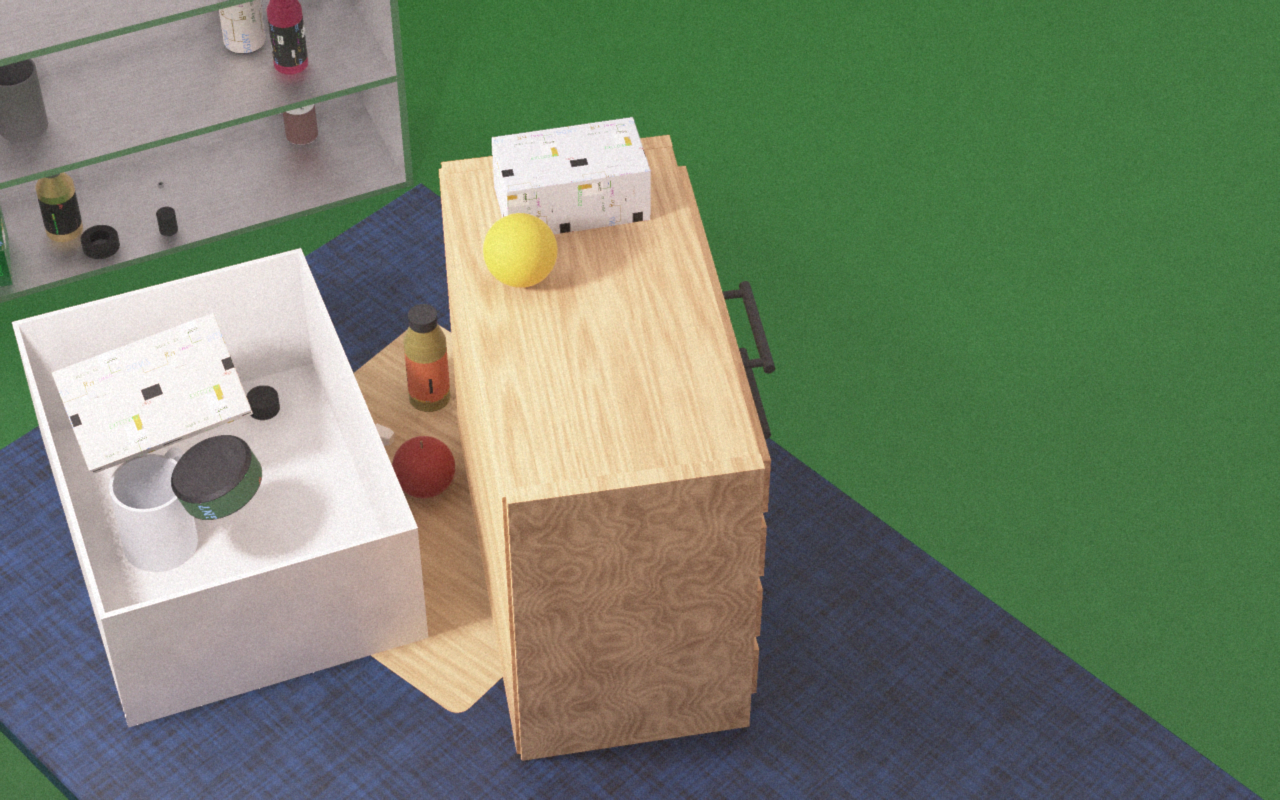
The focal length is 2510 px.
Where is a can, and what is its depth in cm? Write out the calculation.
Pixel: (216, 477)
Endpoints: (180, 501), (253, 453)
Apparent span = √((253 − 180)² + (501 − 453)²) = 87 px
Actual span ≈ 8.4 cm
Distance from the camera = focal length × actual span / apparent span = 2510 × 8.4 / 87 = 242.3 cm
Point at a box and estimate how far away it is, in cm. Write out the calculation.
Pixel: (574, 175)
Endpoints: (495, 190), (648, 168)
Apparent span = √((648 − 495)² + (190 − 168)²) = 155 px
Actual span ≈ 14.1 cm
Distance from the camera = focal length × actual span / apparent span = 2510 × 14.1 / 155 = 228.3 cm
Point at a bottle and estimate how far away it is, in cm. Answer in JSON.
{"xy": [426, 360], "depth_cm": 261.3}
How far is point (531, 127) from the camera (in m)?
4.19
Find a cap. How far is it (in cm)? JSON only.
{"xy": [263, 402], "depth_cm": 265.1}
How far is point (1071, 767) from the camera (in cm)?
236.9
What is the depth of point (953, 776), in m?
2.36
